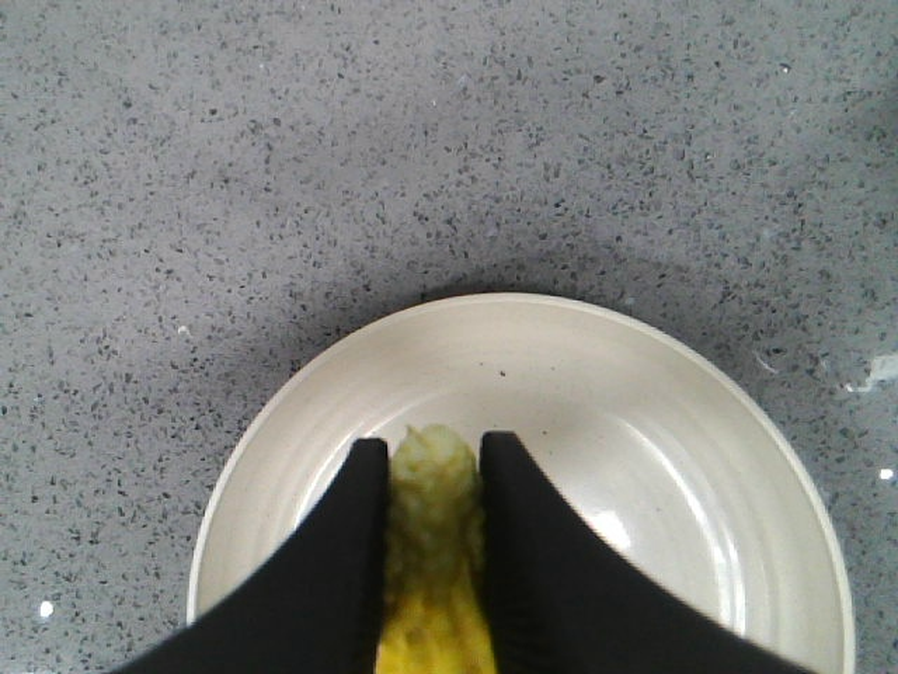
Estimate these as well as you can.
Is the white plate further left than the gripper is?
no
I'm the arm. In my wrist camera, how far is the corn above or below where I'm pointing?
down: 9 mm
Give the depth of the corn relative to the camera.
102 mm
